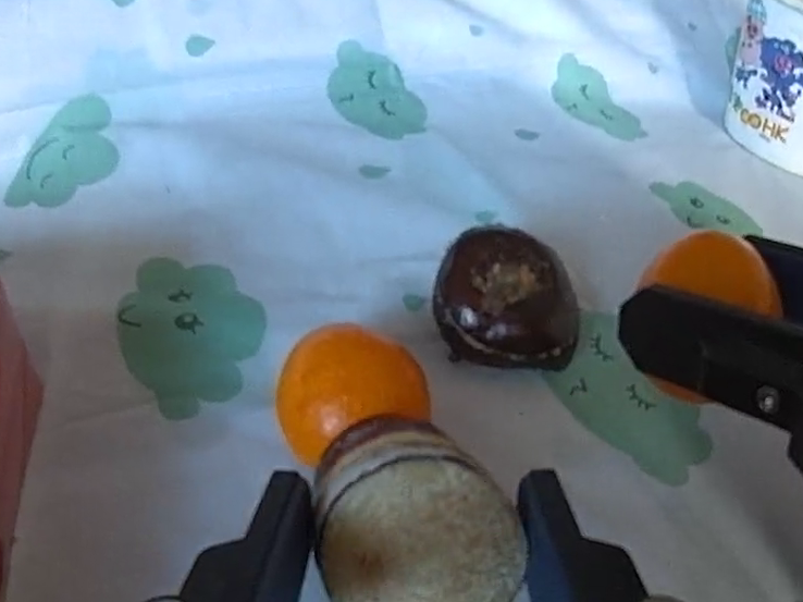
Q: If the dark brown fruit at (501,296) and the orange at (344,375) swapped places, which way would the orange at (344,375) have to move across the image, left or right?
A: Right.
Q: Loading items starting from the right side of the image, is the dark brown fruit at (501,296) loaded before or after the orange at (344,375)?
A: Before.
